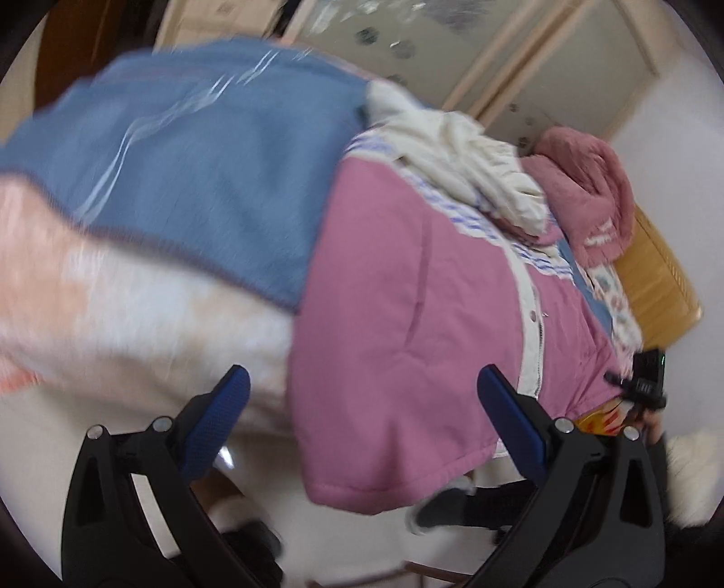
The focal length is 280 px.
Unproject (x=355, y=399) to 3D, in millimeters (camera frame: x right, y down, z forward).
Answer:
(-4, 59, 141)

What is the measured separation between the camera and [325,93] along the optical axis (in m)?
0.365

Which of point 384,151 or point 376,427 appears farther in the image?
point 384,151

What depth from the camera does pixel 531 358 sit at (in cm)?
26.1

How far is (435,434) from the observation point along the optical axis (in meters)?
0.168

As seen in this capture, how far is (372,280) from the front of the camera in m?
0.167

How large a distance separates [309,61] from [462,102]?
83.3 centimetres

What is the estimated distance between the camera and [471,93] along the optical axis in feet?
3.320

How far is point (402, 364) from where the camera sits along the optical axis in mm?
163

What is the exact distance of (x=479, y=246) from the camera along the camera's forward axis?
0.256 m

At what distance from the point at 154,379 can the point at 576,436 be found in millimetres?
172

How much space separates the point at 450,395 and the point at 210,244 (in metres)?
0.180

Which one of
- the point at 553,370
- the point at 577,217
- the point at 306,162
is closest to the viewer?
the point at 306,162

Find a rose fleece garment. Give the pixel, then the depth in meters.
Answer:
(588, 190), 0.843 meters

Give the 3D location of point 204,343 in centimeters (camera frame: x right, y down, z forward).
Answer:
(-7.9, 2.8, 12.2)

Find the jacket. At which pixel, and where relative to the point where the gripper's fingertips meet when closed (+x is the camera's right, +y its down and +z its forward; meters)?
(407, 317), offset (0.029, -0.017, 0.043)

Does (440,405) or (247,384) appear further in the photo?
(440,405)

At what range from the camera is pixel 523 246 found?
0.400 m

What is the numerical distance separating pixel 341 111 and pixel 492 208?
0.839 feet
